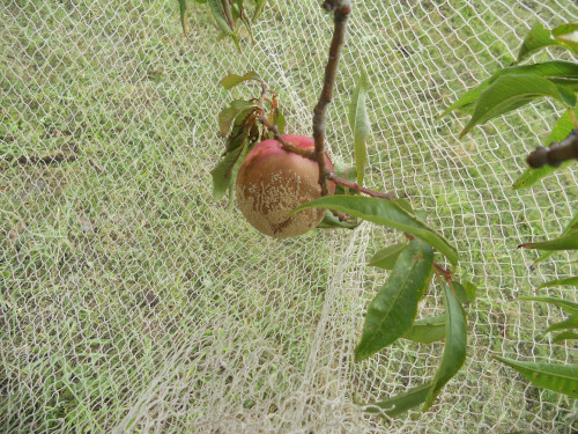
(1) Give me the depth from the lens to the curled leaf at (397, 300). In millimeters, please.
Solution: around 352 millimetres
